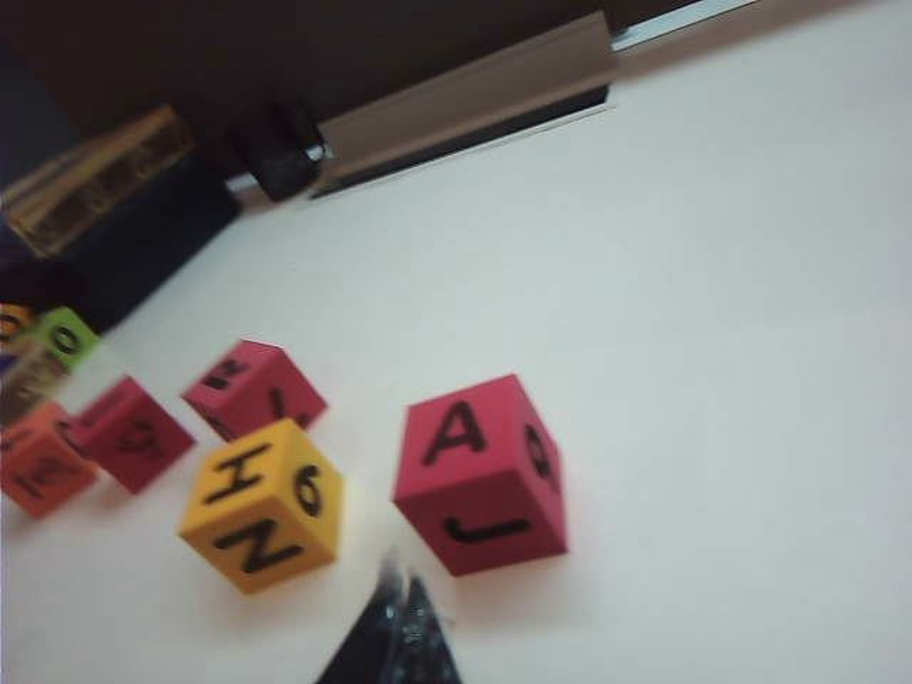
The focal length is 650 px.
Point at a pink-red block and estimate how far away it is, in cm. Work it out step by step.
Location: (254, 388)
Opposite edges: (218, 434), (293, 365)
Apparent span = sqrt((293 - 218)^2 + (434 - 365)^2) = 102 px
Real span: about 6.1 cm
Distance from the camera = focal length * real span / apparent span = 650 * 6.1 / 102 = 38.9 cm
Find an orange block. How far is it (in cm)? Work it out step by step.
Location: (46, 469)
Opposite edges: (16, 423), (65, 499)
Apparent span = sqrt((65 - 16)^2 + (499 - 423)^2) = 90 px
Real span: about 6.5 cm
Distance from the camera = focal length * real span / apparent span = 650 * 6.5 / 90 = 46.9 cm
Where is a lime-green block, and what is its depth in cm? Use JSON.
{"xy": [59, 327], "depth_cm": 67.3}
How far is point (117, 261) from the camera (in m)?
0.72
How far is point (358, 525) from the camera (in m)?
0.31
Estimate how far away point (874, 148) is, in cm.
36.7
